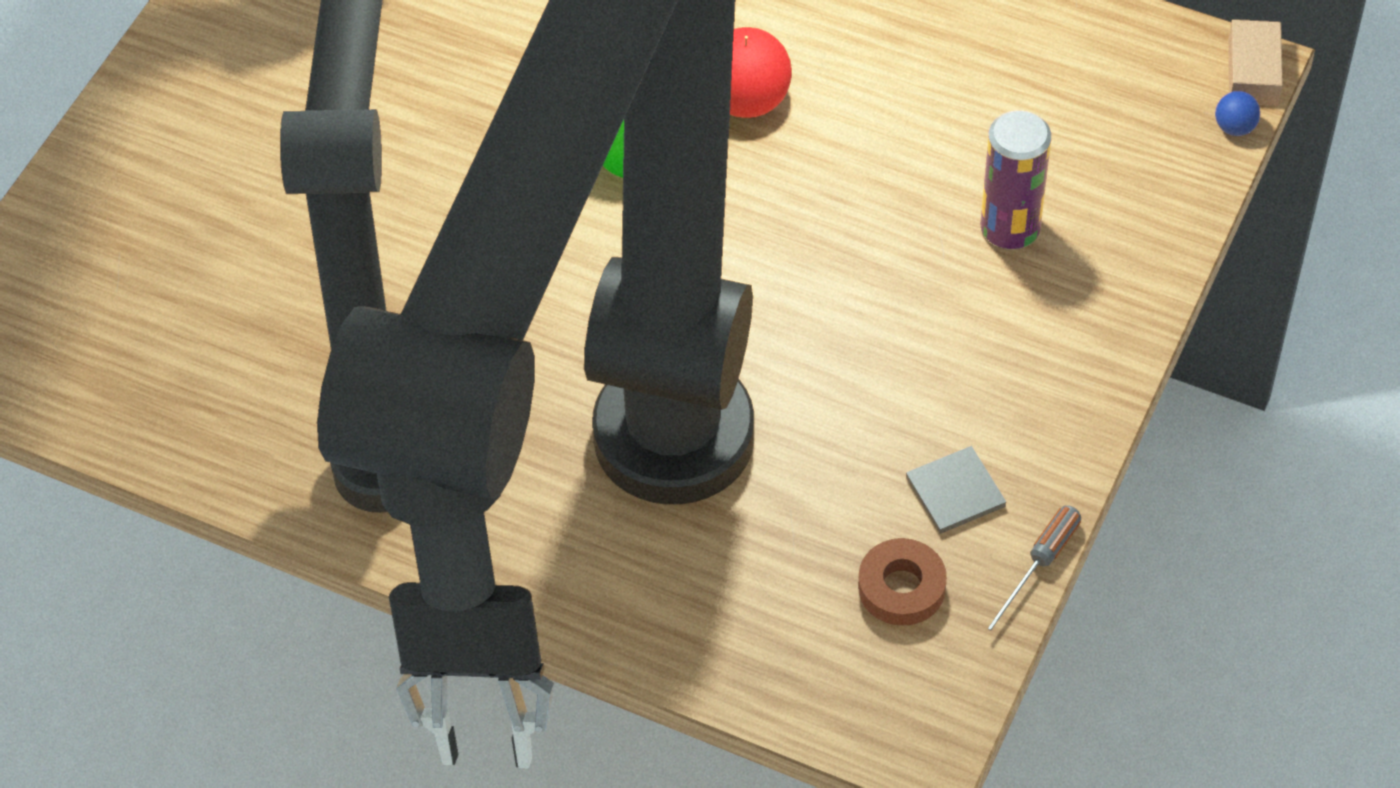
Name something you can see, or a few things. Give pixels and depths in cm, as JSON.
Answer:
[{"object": "ball", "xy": [1237, 113], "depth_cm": 270.5}, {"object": "can", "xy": [1015, 179], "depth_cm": 258.3}]

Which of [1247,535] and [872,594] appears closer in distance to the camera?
[872,594]

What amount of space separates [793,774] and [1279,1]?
102.6cm

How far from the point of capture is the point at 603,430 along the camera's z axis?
2530 millimetres

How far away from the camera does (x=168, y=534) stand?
346.6 cm

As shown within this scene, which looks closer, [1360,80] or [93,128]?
[93,128]

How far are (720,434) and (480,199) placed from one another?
60.3cm

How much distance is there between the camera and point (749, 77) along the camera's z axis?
2701 millimetres

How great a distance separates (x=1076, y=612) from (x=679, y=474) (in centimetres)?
99.9

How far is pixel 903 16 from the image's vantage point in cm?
282.3

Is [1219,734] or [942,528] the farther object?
[1219,734]

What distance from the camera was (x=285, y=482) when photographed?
2549 millimetres

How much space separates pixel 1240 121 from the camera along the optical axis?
270.7 centimetres

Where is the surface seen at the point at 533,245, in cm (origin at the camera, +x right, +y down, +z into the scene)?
(-10.7, -9.5, 196.1)

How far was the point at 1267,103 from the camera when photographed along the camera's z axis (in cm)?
275.2

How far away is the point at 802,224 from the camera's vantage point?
269.0 centimetres

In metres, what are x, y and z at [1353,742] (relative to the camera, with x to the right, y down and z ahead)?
(0.703, 0.375, 3.289)

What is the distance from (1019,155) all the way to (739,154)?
0.956 feet
